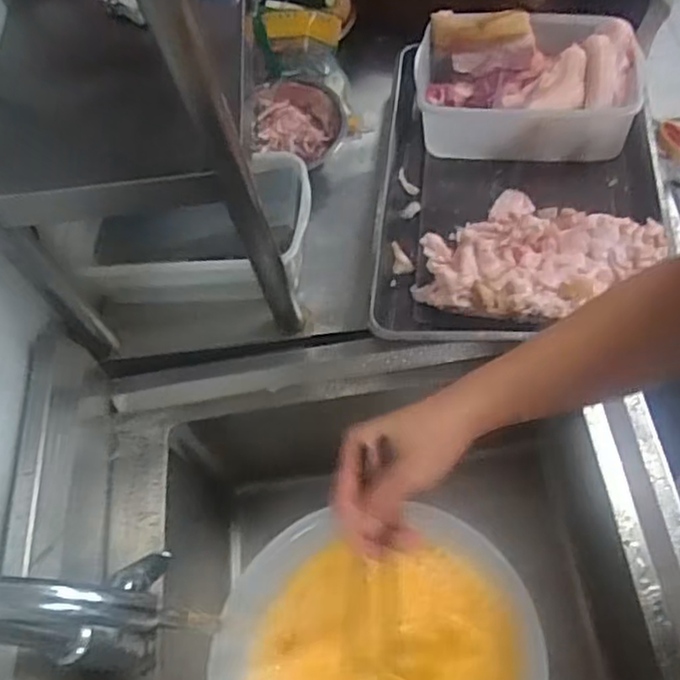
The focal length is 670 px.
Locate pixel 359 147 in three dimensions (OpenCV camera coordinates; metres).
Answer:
(0.035, -0.319, 1.127)

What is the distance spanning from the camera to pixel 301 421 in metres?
0.898

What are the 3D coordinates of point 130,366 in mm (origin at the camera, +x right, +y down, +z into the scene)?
(-281, 37, 937)

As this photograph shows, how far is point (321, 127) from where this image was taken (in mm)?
1117

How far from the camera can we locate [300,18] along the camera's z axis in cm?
115.2

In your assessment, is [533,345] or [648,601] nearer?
[533,345]

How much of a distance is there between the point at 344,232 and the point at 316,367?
0.844 feet

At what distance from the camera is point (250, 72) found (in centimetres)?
111.4

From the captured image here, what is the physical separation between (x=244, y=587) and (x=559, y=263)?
557 mm

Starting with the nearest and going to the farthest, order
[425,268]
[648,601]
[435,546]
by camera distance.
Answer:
[435,546] → [648,601] → [425,268]

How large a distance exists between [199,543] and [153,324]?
34.9cm

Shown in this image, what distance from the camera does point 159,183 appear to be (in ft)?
2.230

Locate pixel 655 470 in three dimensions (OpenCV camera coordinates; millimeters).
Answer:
(367, 152, 738)

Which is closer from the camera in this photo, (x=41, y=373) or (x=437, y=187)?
(x=41, y=373)

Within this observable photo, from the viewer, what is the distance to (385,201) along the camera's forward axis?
102.0 centimetres

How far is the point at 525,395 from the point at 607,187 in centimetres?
61.6

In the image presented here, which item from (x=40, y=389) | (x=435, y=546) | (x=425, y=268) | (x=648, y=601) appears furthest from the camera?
(x=425, y=268)

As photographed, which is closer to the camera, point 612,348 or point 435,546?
point 612,348

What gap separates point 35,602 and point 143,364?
567 millimetres

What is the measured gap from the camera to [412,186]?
1.027 metres

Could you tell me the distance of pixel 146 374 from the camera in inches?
36.04

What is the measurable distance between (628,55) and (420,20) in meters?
0.381

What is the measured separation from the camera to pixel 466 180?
1039mm
